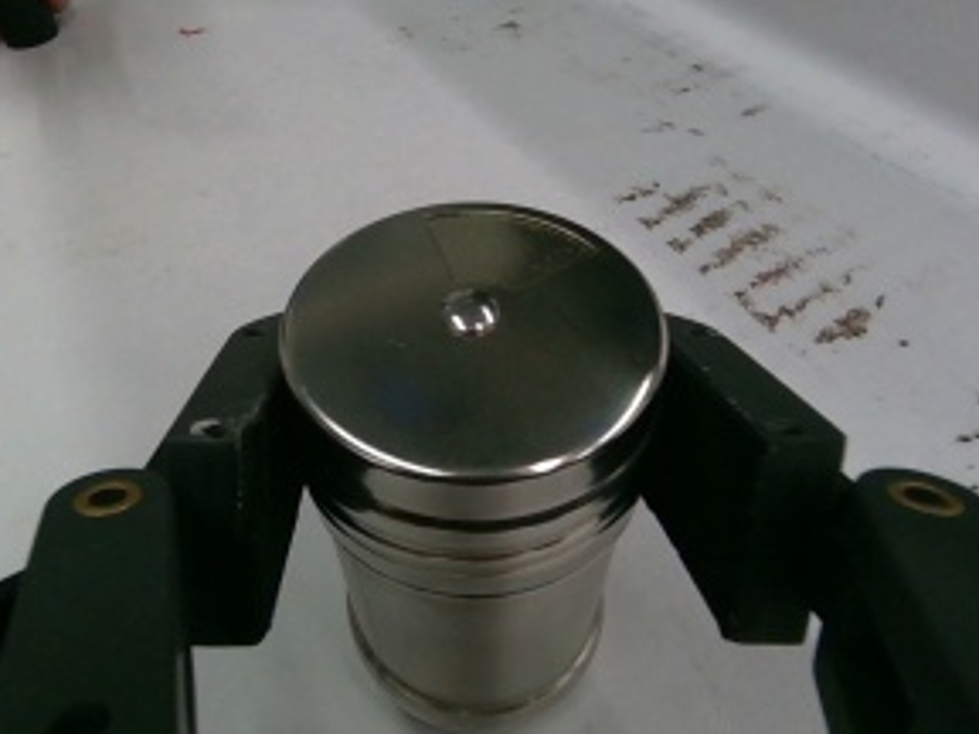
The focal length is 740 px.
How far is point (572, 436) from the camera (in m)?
0.071
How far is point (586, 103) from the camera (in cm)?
25.1
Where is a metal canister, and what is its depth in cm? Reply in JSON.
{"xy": [474, 327], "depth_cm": 8.2}
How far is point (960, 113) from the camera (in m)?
0.228
